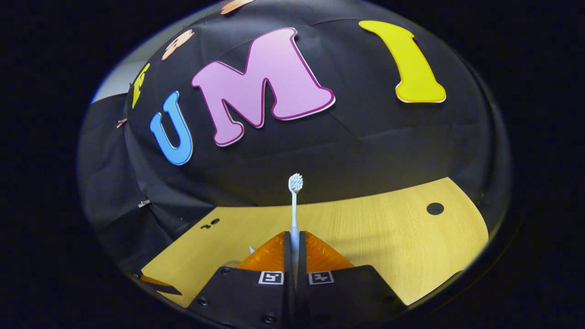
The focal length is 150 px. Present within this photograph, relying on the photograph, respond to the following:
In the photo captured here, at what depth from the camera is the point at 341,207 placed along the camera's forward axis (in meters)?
0.416

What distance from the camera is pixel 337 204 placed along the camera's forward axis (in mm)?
438

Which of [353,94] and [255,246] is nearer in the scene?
[353,94]

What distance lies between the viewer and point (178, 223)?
681 millimetres

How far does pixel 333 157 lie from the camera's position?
35.6 cm

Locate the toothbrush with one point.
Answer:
[295,205]

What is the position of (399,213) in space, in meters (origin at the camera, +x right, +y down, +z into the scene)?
(0.272, 0.129, 0.284)

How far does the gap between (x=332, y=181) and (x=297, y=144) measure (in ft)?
0.511

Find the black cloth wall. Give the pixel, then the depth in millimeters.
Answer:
[365,151], 322 millimeters

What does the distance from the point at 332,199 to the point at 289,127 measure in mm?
293

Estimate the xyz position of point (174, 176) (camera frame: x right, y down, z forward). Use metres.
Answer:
(-0.604, 0.044, 0.564)

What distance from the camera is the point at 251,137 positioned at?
0.368 metres

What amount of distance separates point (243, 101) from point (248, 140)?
0.388 ft

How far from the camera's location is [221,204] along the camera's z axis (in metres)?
0.654

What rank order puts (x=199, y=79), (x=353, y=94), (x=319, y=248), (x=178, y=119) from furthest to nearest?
(x=178, y=119) → (x=199, y=79) → (x=353, y=94) → (x=319, y=248)

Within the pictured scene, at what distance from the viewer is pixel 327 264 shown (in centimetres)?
7.2

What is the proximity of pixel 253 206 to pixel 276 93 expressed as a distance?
511 millimetres

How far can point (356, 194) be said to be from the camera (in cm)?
42.1

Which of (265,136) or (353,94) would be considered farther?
(265,136)
